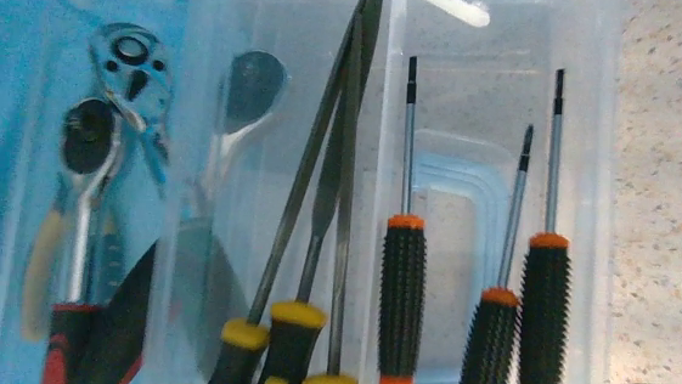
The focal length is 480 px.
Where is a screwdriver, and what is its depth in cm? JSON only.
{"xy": [495, 320], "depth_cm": 13.1}
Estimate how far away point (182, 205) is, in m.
0.18
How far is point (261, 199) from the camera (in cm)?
27.0
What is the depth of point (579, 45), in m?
0.26
